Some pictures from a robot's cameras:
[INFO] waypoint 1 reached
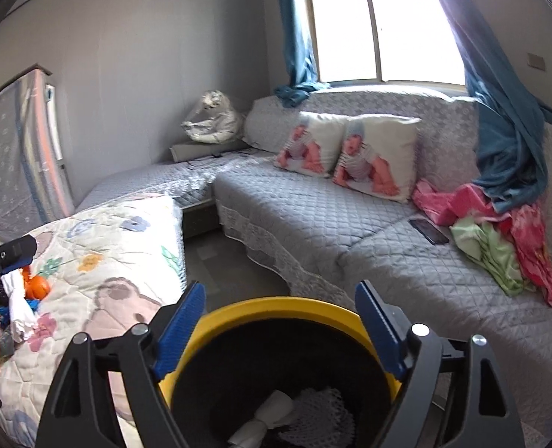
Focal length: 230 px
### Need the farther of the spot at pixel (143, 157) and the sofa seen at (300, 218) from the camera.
the spot at pixel (143, 157)

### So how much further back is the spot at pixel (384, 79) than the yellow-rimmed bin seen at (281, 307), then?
~40.0 in

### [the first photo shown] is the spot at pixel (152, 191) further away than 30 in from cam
yes

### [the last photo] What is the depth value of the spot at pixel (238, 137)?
~81.0 in

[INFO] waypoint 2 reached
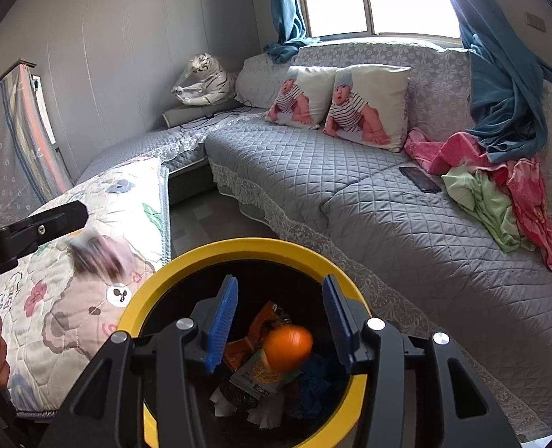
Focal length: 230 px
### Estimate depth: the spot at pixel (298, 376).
~11.0 in

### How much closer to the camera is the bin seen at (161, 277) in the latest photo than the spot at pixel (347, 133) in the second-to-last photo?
30.5 in

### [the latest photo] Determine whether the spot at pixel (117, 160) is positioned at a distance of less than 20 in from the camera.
no

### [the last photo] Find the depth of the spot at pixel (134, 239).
~13.6 in

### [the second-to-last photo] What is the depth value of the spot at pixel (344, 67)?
~60.5 in

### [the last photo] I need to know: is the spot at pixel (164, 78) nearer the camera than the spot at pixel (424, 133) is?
no

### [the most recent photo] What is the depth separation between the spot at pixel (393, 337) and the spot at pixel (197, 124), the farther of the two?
~56.5 in

